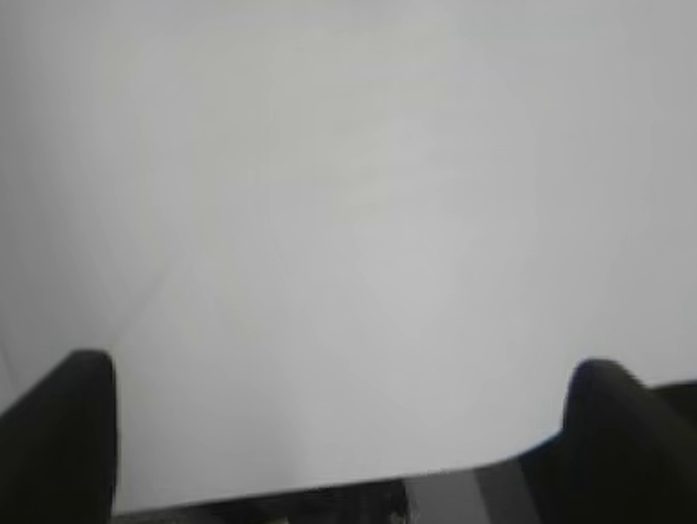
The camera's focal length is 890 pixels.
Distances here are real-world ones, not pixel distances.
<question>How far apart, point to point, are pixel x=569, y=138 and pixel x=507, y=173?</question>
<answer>around 0.7 inches</answer>
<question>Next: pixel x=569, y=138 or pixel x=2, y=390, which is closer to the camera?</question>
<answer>pixel x=569, y=138</answer>
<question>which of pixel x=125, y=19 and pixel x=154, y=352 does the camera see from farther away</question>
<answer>pixel x=154, y=352</answer>
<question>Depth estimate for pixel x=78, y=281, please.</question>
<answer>around 10.6 inches</answer>
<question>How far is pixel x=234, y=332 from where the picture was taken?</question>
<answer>around 10.9 inches</answer>
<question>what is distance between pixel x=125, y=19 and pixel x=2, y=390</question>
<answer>around 5.3 inches</answer>
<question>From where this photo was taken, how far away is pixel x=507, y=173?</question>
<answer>around 9.6 inches</answer>
